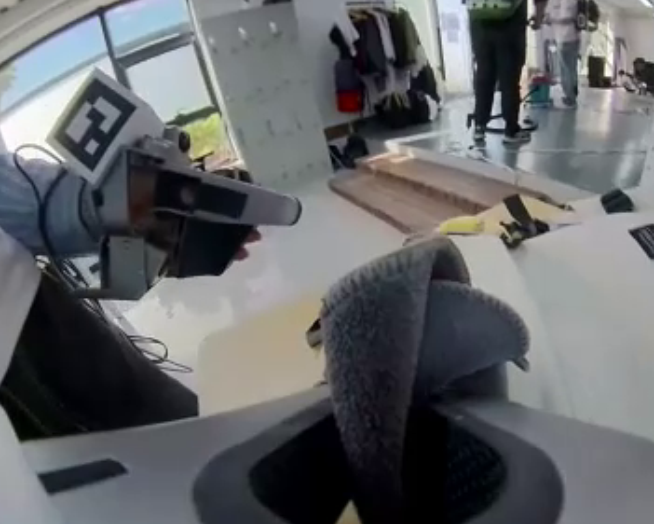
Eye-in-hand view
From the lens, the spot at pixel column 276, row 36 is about 2.3 meters away.
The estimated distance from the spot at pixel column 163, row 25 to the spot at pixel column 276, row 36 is 1.4 meters.
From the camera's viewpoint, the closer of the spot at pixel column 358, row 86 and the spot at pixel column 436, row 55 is the spot at pixel column 358, row 86.
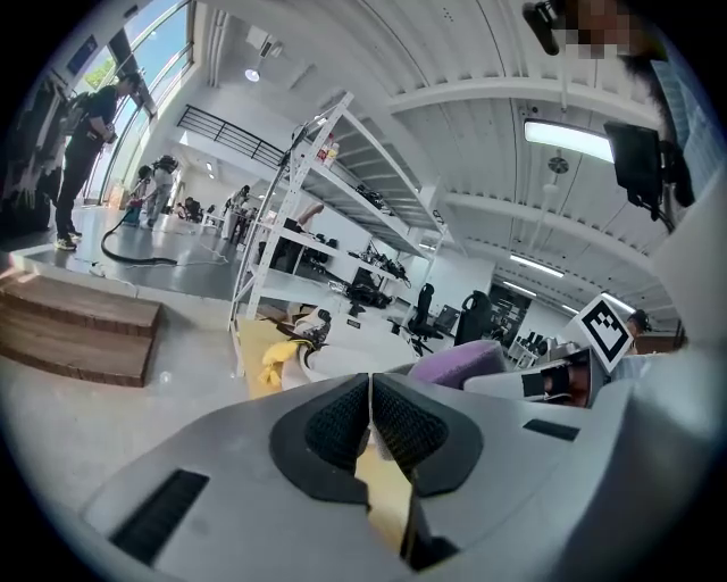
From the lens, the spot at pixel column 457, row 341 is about 1.2 meters away.
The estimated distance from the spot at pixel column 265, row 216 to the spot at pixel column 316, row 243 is 0.6 meters.
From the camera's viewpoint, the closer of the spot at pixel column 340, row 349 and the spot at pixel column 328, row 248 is the spot at pixel column 340, row 349.
